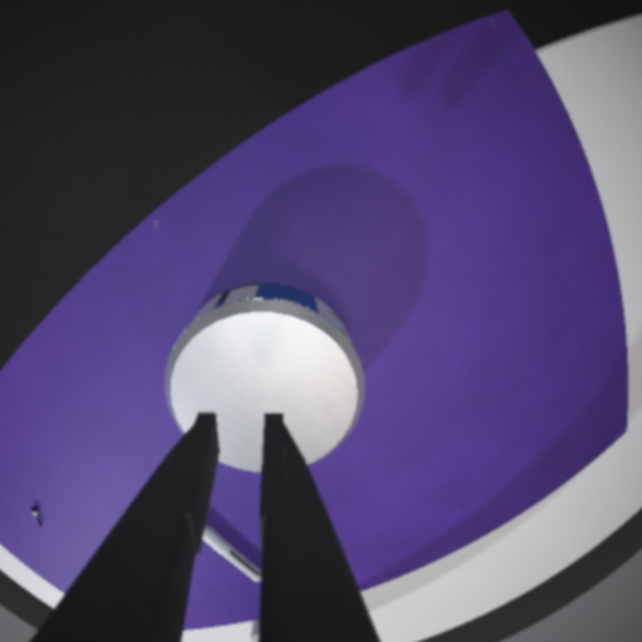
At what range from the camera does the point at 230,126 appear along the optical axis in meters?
0.782

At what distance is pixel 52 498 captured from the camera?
19.5 cm

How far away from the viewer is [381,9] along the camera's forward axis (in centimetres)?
70.1

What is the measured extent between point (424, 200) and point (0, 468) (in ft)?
1.153

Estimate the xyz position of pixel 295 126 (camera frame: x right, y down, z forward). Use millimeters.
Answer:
(-9, -84, 136)

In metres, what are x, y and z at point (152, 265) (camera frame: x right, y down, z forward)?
(-0.077, -0.026, 0.149)

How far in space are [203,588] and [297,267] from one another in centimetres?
29.2

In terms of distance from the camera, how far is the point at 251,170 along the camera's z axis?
0.462 feet

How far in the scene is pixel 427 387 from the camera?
0.607 ft

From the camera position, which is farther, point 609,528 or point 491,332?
point 609,528

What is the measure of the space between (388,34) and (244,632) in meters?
1.243

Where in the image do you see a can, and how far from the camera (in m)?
(267, 371), 0.134 m

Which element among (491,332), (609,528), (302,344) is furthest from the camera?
(609,528)

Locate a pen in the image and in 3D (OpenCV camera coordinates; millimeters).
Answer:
(231, 552), at (-59, 167, 210)

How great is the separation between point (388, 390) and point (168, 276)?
12.5 cm

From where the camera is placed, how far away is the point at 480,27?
0.124 m

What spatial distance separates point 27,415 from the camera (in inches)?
6.64

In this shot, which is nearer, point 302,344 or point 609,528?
point 302,344

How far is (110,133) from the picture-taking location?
74.0cm
